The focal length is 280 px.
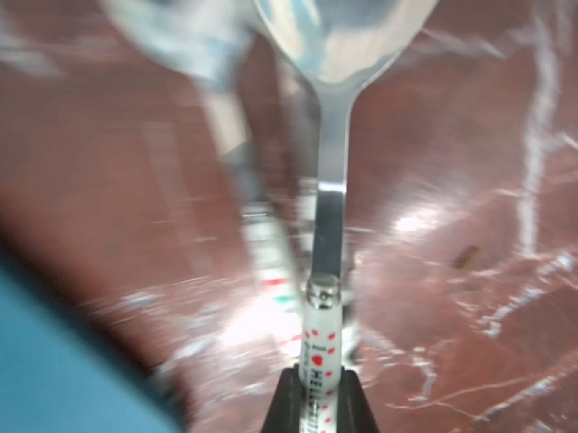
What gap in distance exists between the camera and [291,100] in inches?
3.91

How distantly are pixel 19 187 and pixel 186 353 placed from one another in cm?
9.1

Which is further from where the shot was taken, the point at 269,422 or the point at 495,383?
the point at 495,383

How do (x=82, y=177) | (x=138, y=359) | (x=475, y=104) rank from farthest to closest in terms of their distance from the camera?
(x=138, y=359) → (x=82, y=177) → (x=475, y=104)

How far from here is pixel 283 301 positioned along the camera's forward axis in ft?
0.373

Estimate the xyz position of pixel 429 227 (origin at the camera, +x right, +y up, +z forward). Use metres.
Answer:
(0.057, -0.004, 0.108)

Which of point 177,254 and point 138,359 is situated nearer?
point 177,254

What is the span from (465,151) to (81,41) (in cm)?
13.4

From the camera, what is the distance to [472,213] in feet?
0.342

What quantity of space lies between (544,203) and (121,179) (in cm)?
16.2

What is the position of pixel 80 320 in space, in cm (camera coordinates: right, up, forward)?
(-9.1, -4.3, 13.8)

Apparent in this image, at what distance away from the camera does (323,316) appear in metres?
0.073

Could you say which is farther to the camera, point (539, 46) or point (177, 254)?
point (177, 254)

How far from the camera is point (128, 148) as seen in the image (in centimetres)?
11.2

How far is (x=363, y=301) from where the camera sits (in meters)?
0.122

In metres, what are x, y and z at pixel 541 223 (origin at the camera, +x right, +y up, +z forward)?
(0.101, -0.003, 0.102)

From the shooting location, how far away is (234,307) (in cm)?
13.0

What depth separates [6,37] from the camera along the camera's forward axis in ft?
0.341

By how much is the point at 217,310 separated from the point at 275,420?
2.65 inches

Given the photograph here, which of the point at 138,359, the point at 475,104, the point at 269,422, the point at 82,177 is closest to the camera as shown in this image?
the point at 269,422

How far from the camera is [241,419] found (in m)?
0.153

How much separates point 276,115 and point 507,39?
0.079 meters
